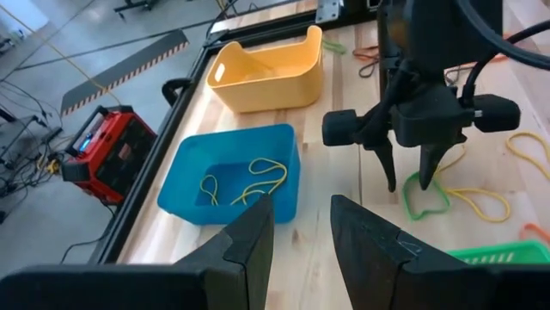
The distance between the camera and the yellow basket located at (262, 89) comes out to 462 millimetres.
The sideways correction needed to align the end effector with the yellow basket located at (262, 89) is 36 millimetres to the left.
The planar move that aligns the end effector with the green basket located at (524, 252) is 196 millimetres to the right and 98 millimetres down.
From the end effector fingertips to the blue basket located at (218, 154) it is 360 millimetres.
From the hand camera's perspective, the yellow basket located at (262, 89) is offset from the gripper centerline by 4 millimetres up.
